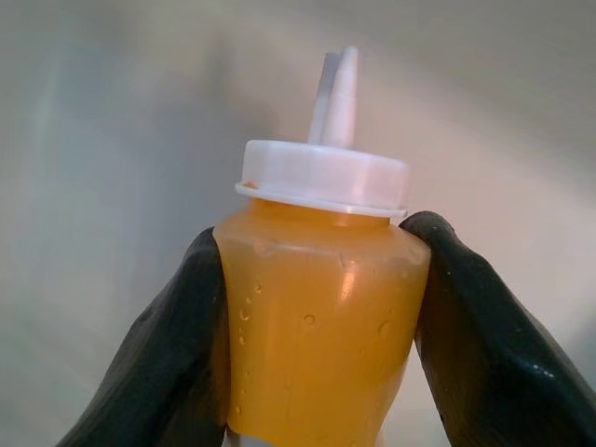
**Question:** Can you tell how far the squeeze bottle at pixel 321,327 is from the camera? Answer in centimetres.
**Answer:** 6.4cm

**Question:** Does the spot at 447,230 sit beyond the 10cm mark from the camera? (Y/N)
**Answer:** N

**Question:** What's farther from the viewpoint: the spot at 223,330 or the spot at 448,225?
**Answer:** the spot at 448,225

**Question:** depth of the spot at 312,388
Answer in centimetres.
**Answer:** 6.7cm

